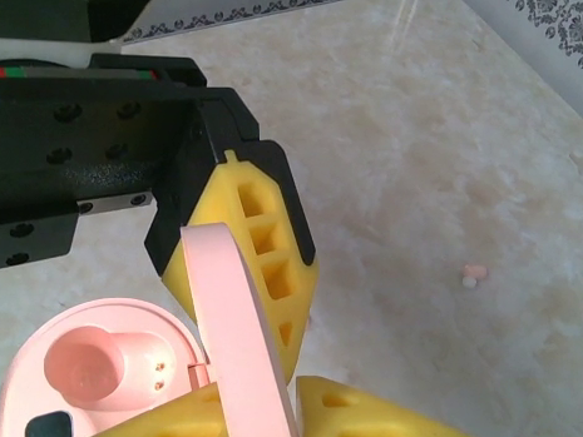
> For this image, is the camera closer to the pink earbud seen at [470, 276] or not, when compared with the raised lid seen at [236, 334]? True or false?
false
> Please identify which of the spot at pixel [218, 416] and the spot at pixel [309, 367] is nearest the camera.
the spot at pixel [218, 416]
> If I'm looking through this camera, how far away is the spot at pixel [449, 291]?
46.4 cm
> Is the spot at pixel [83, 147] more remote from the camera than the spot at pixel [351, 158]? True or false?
false
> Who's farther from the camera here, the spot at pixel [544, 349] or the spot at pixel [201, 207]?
the spot at pixel [544, 349]
